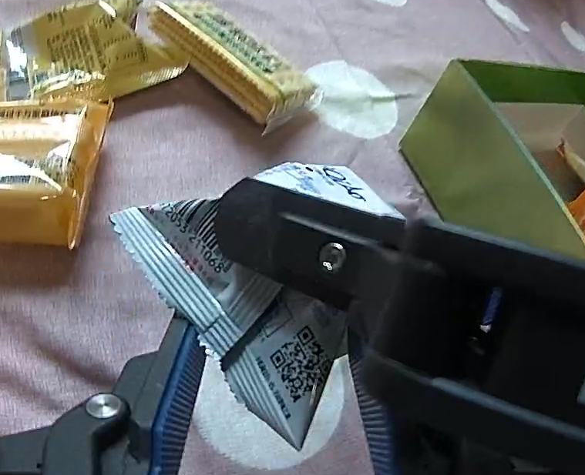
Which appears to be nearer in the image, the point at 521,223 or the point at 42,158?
the point at 42,158

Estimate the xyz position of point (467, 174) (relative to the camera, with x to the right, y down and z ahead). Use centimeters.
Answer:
(9.2, -3.2, 23.6)

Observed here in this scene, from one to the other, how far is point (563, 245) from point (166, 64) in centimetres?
22.3

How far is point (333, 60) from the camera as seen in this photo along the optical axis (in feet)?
1.02

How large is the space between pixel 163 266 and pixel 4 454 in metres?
0.06

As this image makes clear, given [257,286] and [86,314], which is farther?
[86,314]

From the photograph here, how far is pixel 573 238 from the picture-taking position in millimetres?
181

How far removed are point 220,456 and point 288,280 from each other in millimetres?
106

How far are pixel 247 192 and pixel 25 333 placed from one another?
124 mm

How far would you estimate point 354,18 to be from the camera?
13.83 inches

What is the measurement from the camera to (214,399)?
0.17 m

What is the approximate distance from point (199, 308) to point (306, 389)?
0.100 ft

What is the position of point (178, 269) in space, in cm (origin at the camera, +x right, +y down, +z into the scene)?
(-2.6, 0.8, 10.6)

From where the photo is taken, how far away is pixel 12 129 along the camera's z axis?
0.580 ft

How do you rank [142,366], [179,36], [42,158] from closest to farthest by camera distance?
[142,366]
[42,158]
[179,36]

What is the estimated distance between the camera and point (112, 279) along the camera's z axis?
18.7cm

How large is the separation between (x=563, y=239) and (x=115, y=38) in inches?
9.62

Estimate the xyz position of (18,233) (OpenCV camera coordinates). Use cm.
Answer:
(-11.4, 0.0, 17.4)

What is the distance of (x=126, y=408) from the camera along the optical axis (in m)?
0.08

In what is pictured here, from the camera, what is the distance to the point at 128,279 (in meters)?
0.19

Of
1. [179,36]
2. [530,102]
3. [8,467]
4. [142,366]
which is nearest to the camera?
[8,467]

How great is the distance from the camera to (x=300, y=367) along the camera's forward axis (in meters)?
0.10
